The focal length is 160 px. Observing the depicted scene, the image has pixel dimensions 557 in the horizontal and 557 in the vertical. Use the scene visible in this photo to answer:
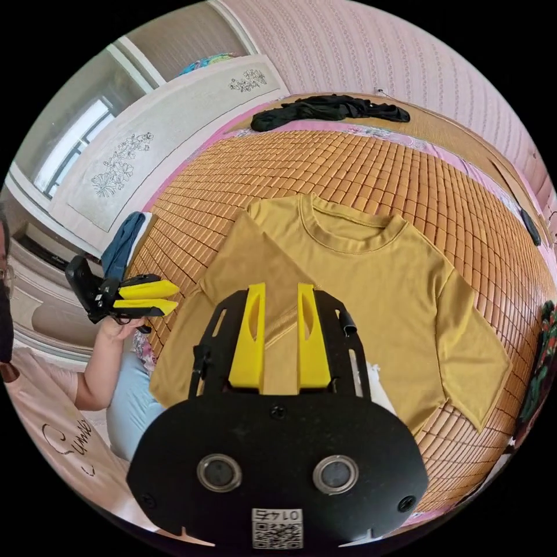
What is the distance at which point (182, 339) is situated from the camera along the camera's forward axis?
0.845 feet

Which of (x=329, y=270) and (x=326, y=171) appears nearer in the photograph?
(x=329, y=270)

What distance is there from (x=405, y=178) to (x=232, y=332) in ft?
1.35

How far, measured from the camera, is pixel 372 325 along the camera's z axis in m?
0.18

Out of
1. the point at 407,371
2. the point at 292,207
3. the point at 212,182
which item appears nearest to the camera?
the point at 407,371

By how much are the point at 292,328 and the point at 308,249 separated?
0.12m

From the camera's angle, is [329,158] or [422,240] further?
[329,158]

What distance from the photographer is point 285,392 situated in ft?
0.60

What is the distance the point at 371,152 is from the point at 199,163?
0.65m

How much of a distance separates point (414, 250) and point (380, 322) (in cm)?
12.5

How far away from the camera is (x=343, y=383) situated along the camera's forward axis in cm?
5.6

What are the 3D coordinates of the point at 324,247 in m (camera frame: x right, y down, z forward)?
(0.071, -0.058, 0.240)

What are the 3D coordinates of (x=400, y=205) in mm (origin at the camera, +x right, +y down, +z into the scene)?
(219, -143, 223)

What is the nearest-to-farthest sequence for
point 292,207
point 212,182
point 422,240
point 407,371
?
point 407,371 < point 422,240 < point 292,207 < point 212,182

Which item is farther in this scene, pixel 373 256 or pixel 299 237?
pixel 299 237

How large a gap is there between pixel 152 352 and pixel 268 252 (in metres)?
0.33

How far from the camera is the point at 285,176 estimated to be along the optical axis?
1.056ft

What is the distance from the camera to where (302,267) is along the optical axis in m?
0.24

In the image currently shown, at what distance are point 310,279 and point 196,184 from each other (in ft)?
1.70

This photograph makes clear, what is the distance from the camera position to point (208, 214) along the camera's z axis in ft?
1.18

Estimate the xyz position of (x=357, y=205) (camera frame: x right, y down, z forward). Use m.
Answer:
(0.138, -0.139, 0.248)

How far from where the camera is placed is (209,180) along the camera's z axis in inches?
17.04

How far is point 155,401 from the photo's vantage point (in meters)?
0.26
